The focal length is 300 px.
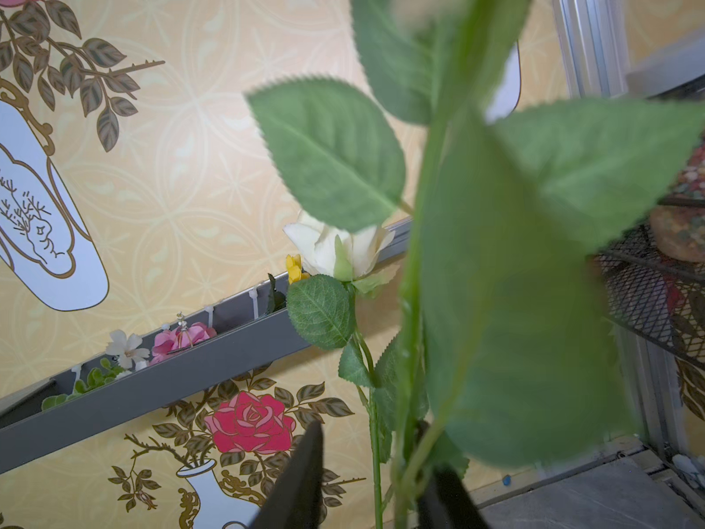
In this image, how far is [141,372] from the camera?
25.0cm

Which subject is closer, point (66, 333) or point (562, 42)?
point (562, 42)

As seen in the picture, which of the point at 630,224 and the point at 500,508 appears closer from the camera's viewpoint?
the point at 630,224

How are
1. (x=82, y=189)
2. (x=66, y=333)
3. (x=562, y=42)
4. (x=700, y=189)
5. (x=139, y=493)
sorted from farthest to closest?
(x=139, y=493)
(x=66, y=333)
(x=82, y=189)
(x=562, y=42)
(x=700, y=189)

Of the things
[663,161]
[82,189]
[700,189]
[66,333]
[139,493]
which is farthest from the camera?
[139,493]

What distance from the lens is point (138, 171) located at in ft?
1.214

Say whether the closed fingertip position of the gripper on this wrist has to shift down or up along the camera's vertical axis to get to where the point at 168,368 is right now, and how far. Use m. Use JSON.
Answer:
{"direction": "down", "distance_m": 0.029}

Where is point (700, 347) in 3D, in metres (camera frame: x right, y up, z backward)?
(0.393, -0.087, -0.318)

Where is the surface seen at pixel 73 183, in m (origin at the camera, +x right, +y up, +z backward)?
(-0.337, 0.092, -0.374)

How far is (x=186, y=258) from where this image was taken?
0.393 metres

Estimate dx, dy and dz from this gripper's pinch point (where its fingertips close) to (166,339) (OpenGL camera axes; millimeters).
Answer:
(-188, -18, -206)

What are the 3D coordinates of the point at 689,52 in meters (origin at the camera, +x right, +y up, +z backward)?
(0.169, 0.100, -0.142)

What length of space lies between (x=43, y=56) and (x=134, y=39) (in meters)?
0.103

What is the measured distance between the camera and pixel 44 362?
42.7cm

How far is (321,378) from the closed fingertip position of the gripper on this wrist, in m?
0.355

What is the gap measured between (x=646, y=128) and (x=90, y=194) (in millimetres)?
498

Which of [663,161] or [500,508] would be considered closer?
[663,161]

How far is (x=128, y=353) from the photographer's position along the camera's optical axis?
313mm

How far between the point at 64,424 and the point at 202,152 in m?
0.280

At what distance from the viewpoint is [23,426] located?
261 millimetres

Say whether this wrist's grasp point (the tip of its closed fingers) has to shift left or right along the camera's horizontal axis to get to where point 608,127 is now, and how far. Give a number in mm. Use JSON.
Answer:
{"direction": "right", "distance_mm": 52}

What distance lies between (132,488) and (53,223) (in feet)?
1.266

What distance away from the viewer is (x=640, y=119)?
0.201 ft

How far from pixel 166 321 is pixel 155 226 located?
120mm

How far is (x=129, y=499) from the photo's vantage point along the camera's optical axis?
0.481m

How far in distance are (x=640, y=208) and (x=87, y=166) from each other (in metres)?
0.499

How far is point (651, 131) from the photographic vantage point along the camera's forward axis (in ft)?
0.200
